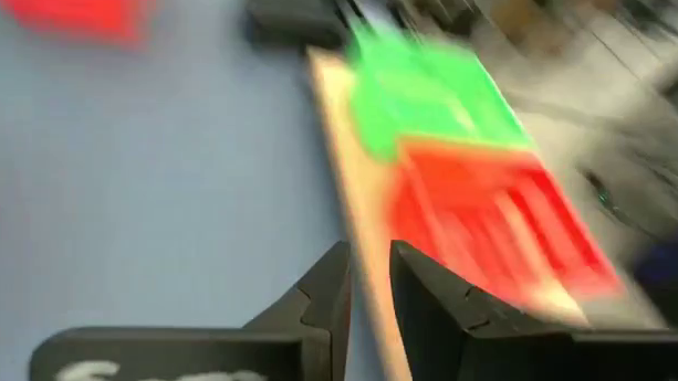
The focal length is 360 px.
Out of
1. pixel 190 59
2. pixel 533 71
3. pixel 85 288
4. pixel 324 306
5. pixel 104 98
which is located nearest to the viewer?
pixel 324 306

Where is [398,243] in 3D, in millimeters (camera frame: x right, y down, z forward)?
(17, 15, 104)

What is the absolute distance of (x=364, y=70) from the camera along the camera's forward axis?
12.54 inches

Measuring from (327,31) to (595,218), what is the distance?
2272mm

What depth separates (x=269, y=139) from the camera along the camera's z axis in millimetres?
347

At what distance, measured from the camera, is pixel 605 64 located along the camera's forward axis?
10.545 feet

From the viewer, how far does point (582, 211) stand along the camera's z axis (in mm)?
2080

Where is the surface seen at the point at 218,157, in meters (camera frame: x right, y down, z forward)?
(-0.105, -0.029, 0.312)

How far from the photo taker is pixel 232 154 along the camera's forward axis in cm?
32.1

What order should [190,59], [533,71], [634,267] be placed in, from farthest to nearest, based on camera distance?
[533,71], [634,267], [190,59]

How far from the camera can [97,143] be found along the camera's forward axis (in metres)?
0.275

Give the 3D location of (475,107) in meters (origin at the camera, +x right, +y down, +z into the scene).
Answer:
(0.138, -0.084, 0.365)

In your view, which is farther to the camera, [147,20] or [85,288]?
[147,20]

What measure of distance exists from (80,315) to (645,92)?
4.193 metres

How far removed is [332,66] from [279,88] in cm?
6.4

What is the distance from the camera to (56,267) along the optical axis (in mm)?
217

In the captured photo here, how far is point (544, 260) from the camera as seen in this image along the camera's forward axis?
0.297 metres

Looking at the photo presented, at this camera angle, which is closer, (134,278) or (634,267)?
(134,278)

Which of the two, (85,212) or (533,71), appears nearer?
(85,212)

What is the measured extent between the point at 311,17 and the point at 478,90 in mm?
215

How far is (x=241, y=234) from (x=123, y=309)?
0.092 m

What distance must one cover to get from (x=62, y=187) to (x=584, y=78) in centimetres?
400.8

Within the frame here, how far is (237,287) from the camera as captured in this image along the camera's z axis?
253 mm
